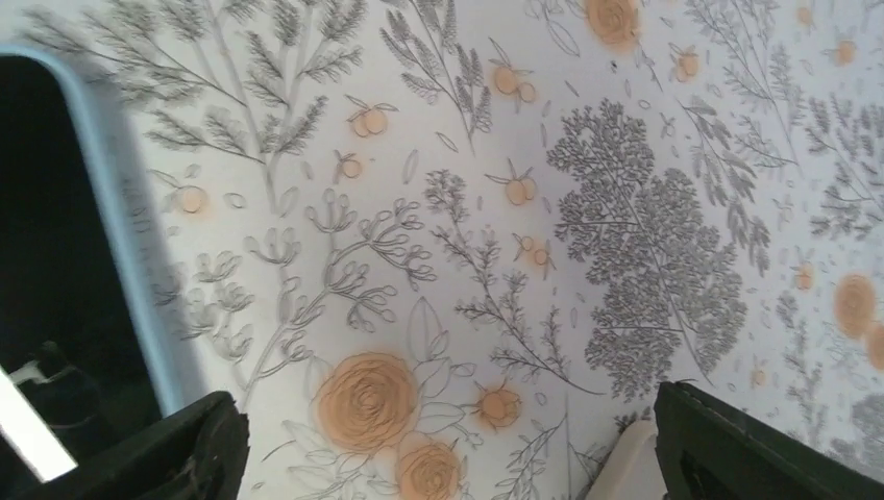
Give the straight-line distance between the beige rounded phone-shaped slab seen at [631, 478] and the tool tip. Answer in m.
around 0.167 meters

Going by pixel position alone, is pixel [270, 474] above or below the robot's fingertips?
below

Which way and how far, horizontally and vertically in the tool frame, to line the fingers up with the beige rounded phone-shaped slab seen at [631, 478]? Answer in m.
right 0.087 meters, down 0.119 meters

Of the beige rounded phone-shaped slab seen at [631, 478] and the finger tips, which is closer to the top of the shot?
the finger tips

